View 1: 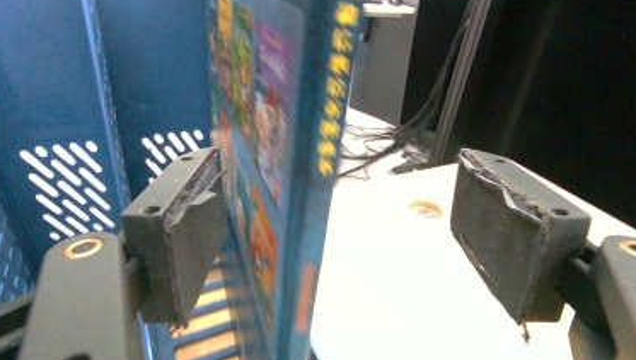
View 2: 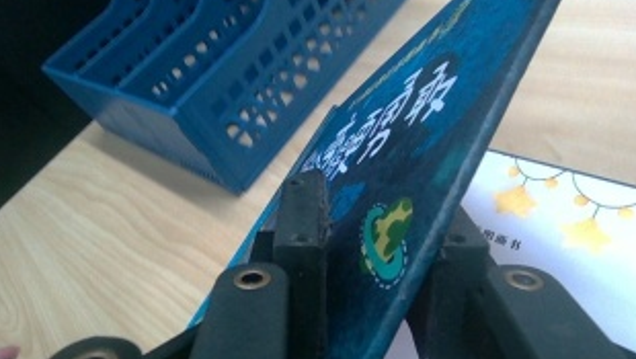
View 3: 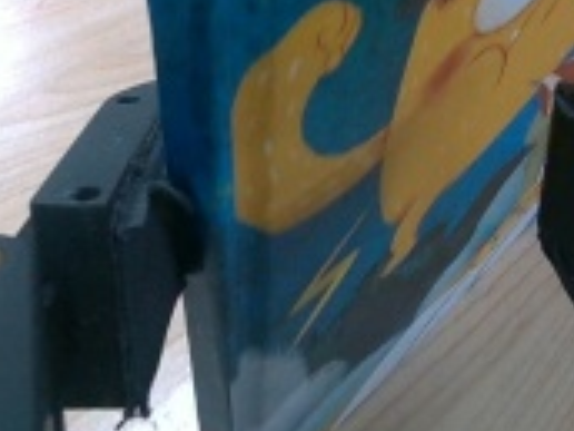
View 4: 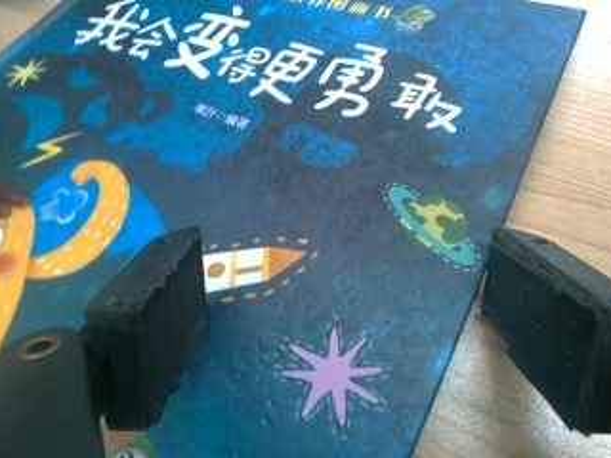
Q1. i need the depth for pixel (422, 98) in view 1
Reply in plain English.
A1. It's about 1.81 metres away.

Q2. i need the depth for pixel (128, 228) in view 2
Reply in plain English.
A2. Approximately 0.37 metres.

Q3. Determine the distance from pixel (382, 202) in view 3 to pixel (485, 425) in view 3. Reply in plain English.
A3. Straight line: 0.11 metres.

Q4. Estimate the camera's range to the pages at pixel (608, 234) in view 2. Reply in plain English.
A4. Its depth is about 0.22 metres.

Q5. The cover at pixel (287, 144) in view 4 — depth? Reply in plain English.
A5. About 0.13 metres.

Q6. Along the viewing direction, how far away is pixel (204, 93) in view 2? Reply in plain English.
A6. Around 0.29 metres.

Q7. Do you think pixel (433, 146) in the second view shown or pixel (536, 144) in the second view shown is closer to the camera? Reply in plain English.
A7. Pixel (433, 146) in the second view shown is closest.

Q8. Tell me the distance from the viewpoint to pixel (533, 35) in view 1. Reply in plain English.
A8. The camera is 1.33 metres from pixel (533, 35) in view 1.

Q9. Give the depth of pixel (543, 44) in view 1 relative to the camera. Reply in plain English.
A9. I'd say 1.31 metres.

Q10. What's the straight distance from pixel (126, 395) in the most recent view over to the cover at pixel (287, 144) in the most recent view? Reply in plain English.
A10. Roughly 0.09 metres in a straight line.

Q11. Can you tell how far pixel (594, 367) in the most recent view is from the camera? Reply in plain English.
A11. The depth is 0.06 metres.

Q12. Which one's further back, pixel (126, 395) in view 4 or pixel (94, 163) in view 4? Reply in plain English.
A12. Pixel (94, 163) in view 4 lies farther out.

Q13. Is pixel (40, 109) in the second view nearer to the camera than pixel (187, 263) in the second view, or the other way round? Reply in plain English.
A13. Pixel (187, 263) in the second view is closer.

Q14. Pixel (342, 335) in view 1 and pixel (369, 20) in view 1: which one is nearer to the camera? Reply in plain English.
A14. The nearer one is pixel (342, 335) in view 1.

